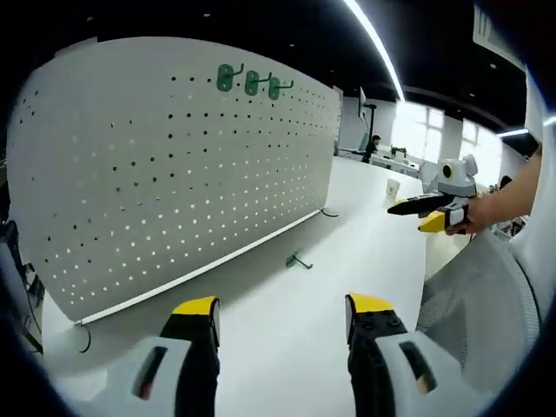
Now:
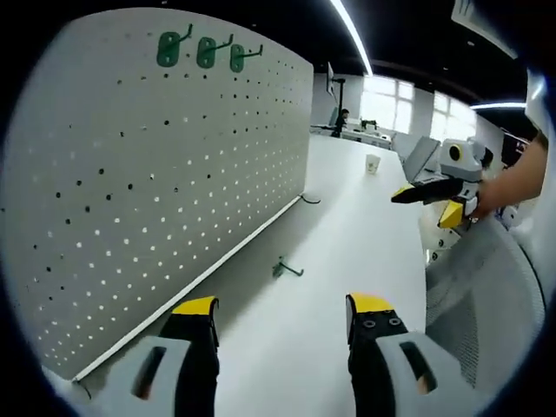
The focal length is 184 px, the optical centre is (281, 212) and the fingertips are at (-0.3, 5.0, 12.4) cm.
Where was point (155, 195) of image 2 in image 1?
[189, 186]
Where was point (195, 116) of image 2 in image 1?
[240, 131]
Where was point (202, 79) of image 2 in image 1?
[248, 103]
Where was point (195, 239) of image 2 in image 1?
[215, 228]
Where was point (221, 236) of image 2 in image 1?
[238, 232]
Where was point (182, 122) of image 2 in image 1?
[228, 133]
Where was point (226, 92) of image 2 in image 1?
[264, 115]
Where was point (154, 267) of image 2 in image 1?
[177, 243]
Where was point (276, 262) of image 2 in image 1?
[290, 255]
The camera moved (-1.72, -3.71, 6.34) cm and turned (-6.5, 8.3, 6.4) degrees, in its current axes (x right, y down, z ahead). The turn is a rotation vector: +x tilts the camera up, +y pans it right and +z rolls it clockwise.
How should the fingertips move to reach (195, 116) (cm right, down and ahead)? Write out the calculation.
Match in image 1: (240, 131)
Lens distortion: too large to triangulate
Depth by eye ≈ 17.1 cm
Right of the camera ≈ -9.7 cm
Down from the camera ≈ -10.8 cm
From the fingertips = (right, down, depth) - fingertips = (-9.7, -10.8, 17.1) - (-0.3, 5.0, 12.4) = (-9.4, -15.8, 4.7) cm
Between the fingers? no
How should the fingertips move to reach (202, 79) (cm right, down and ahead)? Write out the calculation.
Match in image 1: (248, 103)
Lens distortion: too large to triangulate
Depth by eye ≈ 15.5 cm
Right of the camera ≈ -8.9 cm
Down from the camera ≈ -15.2 cm
From the fingertips = (right, down, depth) - fingertips = (-8.9, -15.2, 15.5) - (-0.3, 5.0, 12.4) = (-8.6, -20.2, 3.1) cm
Between the fingers? no
